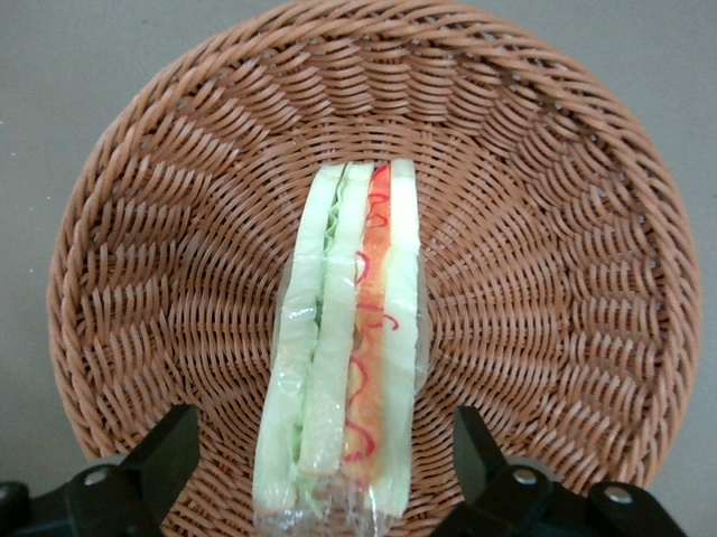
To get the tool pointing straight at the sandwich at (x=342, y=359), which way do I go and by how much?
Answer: right: 0.6 centimetres / up: 2.7 centimetres
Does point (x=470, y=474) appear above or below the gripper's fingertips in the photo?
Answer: below
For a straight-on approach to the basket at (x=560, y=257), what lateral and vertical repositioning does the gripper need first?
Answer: right: 11.8 centimetres / up: 4.9 centimetres
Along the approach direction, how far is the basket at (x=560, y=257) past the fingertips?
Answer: roughly 7.4 centimetres
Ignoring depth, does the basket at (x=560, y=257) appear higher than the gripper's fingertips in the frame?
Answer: yes
